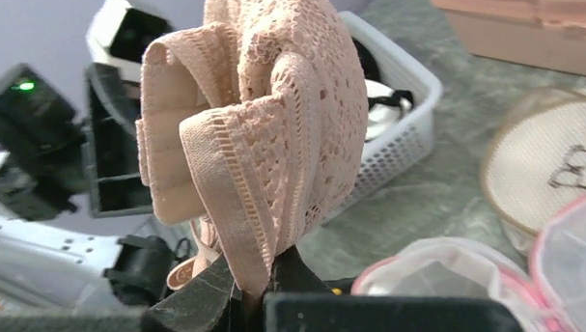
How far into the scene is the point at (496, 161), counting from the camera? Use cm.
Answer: Somewhere near 45.6 cm.
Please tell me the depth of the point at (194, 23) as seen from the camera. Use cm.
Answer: The camera is 77.3 cm from the point at (194, 23).
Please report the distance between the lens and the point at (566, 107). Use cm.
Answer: Depth: 44.9 cm.
